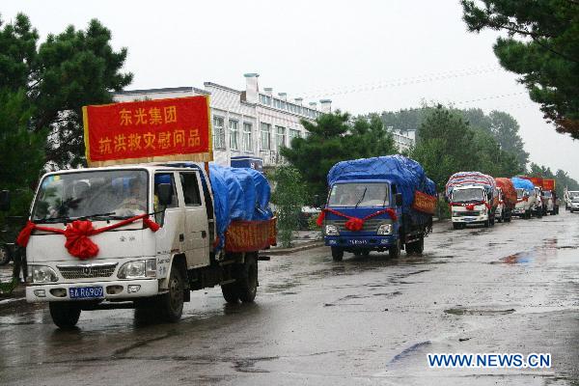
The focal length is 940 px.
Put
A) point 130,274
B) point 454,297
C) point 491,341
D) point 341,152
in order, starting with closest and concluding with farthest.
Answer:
1. point 491,341
2. point 130,274
3. point 454,297
4. point 341,152

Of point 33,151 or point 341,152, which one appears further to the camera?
point 341,152

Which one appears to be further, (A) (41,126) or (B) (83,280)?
(A) (41,126)

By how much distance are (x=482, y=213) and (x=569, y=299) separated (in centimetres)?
3711

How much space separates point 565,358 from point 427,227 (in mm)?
22340

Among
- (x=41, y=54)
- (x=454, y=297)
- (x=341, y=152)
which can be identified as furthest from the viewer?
(x=341, y=152)

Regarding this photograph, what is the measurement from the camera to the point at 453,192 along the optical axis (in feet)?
174

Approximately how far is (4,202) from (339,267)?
12478 mm

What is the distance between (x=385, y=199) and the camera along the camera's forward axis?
1059 inches

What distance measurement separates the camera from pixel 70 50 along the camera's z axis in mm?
24484

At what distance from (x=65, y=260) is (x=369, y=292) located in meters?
6.30

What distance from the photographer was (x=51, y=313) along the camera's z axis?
13.1 metres

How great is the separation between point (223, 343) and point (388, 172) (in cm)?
1807

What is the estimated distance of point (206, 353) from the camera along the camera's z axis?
1013 centimetres

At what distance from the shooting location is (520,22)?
73.0 feet

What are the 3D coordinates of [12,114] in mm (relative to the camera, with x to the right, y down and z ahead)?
(-4976, -1411, 16812)

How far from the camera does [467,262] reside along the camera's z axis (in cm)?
2411

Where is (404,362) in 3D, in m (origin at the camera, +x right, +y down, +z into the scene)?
(1.14, 1.67, 9.25)

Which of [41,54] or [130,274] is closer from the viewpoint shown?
[130,274]

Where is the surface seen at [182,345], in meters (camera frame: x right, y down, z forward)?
(-1.23, 1.76, 10.80)

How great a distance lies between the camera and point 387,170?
28.5 metres

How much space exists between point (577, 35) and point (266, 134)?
179 feet

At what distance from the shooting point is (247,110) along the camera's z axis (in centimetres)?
6519
